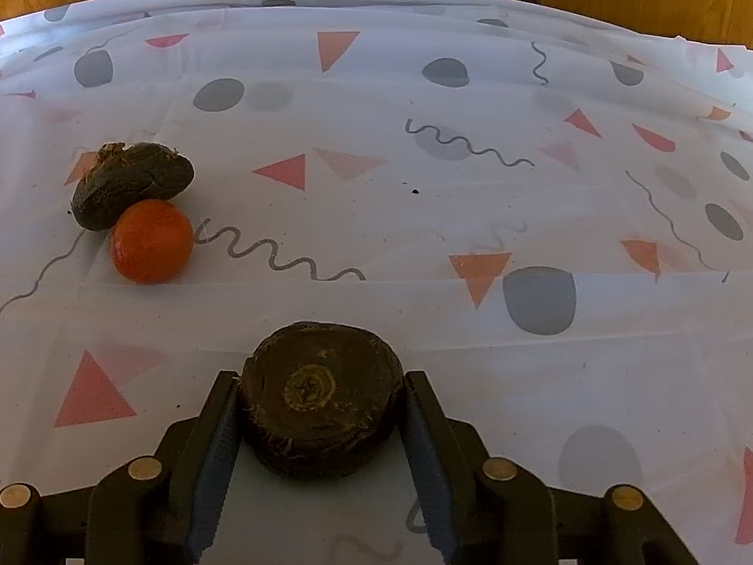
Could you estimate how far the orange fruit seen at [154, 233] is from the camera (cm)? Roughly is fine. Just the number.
14
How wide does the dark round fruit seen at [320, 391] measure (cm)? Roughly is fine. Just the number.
4
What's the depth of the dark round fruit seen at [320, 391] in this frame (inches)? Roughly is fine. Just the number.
4
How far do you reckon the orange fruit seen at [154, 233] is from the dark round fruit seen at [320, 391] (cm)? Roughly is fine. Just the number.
8
